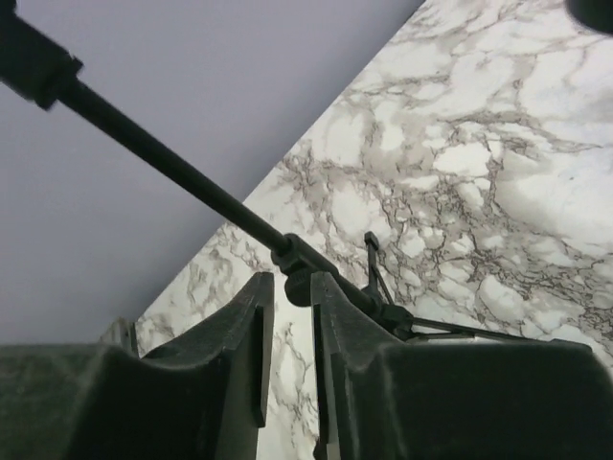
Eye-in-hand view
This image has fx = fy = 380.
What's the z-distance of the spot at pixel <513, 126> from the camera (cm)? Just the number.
34.1
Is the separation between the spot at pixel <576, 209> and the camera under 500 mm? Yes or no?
Yes
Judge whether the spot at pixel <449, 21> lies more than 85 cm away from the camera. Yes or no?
No
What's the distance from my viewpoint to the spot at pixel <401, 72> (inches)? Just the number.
19.5
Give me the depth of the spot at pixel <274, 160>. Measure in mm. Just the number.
609
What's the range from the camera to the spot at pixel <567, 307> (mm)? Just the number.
243
